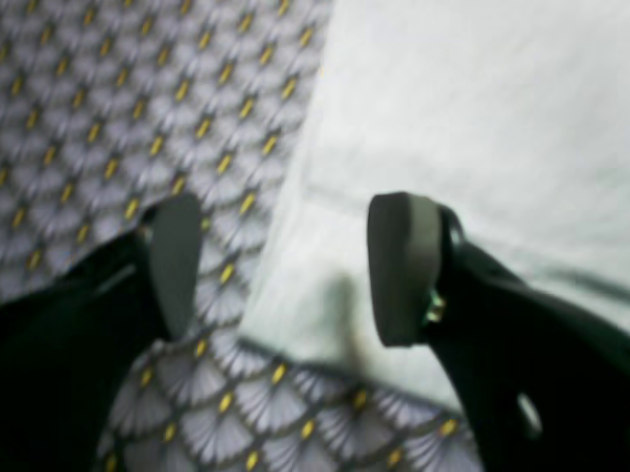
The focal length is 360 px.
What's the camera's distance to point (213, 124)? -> 19.8 centimetres
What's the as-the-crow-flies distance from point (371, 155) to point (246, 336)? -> 11.5 centimetres
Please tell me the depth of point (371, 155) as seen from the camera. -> 19.6 centimetres
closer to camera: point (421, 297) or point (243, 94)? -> point (421, 297)
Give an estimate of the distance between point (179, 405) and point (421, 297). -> 13.2 centimetres
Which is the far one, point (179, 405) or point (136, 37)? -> point (136, 37)
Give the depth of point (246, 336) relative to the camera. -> 16.9 centimetres
